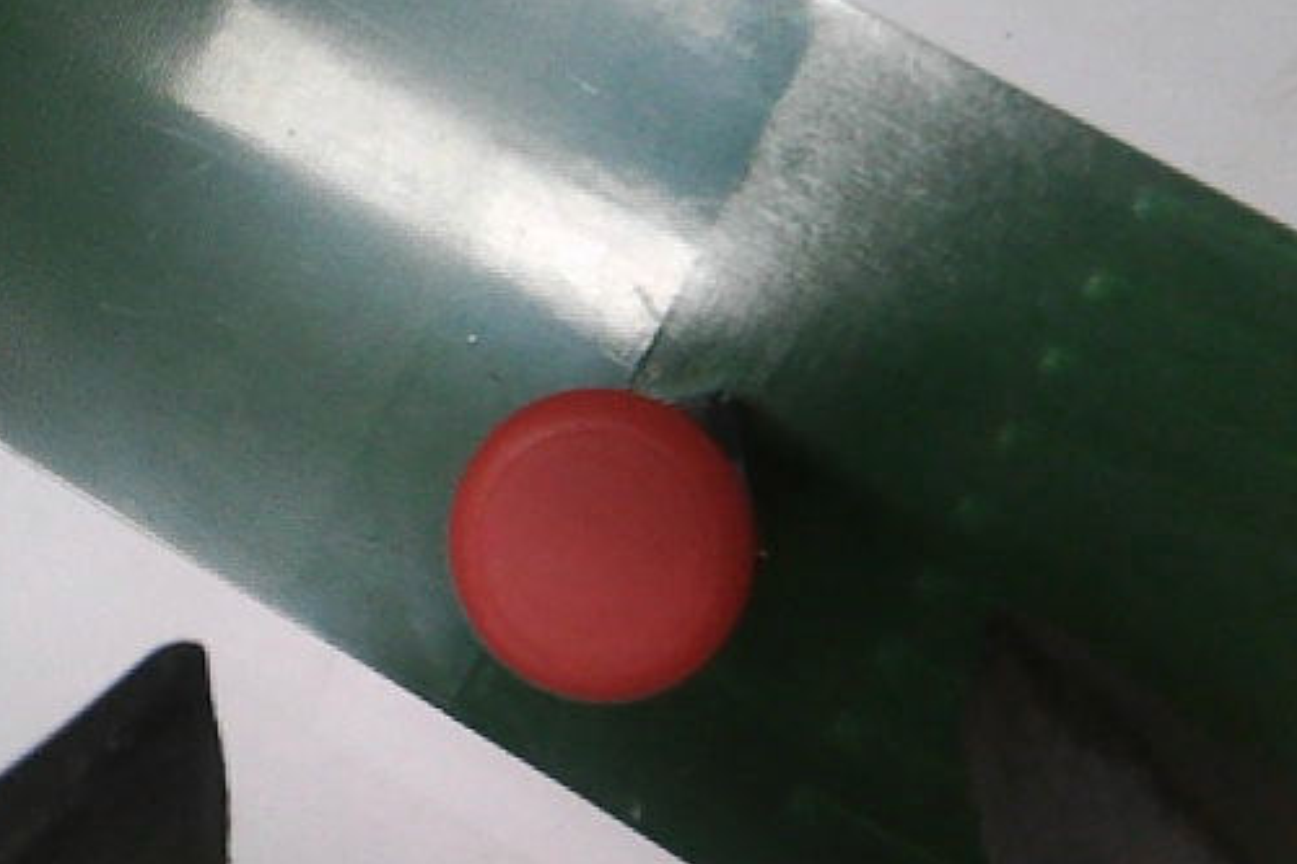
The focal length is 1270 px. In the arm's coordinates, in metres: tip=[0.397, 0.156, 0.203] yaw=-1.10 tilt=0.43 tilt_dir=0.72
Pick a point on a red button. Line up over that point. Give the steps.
Red button: at (605, 546)
Where the gripper would land: (618, 723)
Offset right in the picture ≈ 0.000 m
Offset up in the picture ≈ 0.017 m
Picture right, in the arm's axes = (cos(yaw), sin(yaw)) = (cos(-1.10), sin(-1.10)) = (0.454, -0.891)
Picture up, in the arm's axes = (-sin(yaw), cos(yaw)) = (0.891, 0.454)
Move = offset right · picture right + offset up · picture up = 0.000 · (0.454, -0.891) + 0.017 · (0.891, 0.454) = (0.015, 0.008) m
Goal = tip + move = (0.397, 0.156) + (0.015, 0.008) = (0.412, 0.164) m
Distance to move = √(0.015² + 0.008²) = 0.017 m
Lined up before the move (within 0.02 m)? 0.017 < 0.02, so yes
